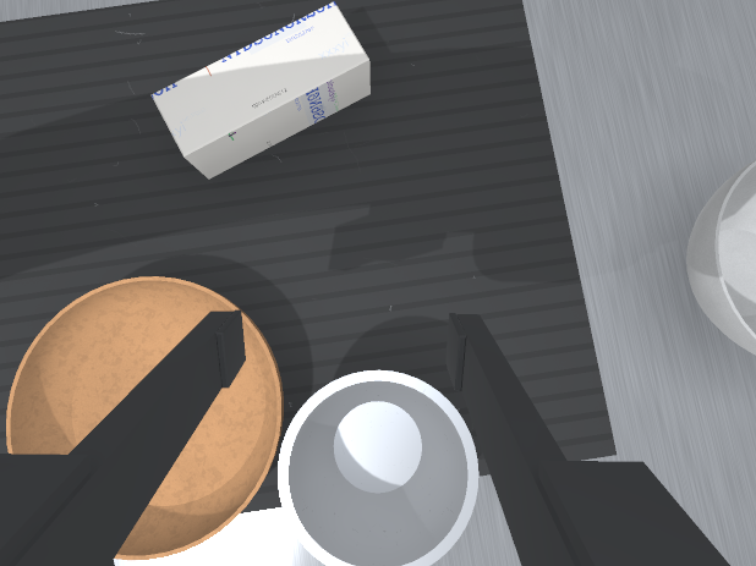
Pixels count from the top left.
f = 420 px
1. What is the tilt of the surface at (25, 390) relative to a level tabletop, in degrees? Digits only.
82
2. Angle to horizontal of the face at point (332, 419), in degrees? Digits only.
59
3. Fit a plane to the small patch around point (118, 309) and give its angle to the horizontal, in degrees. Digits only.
49
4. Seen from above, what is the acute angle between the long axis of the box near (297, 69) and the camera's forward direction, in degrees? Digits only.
59
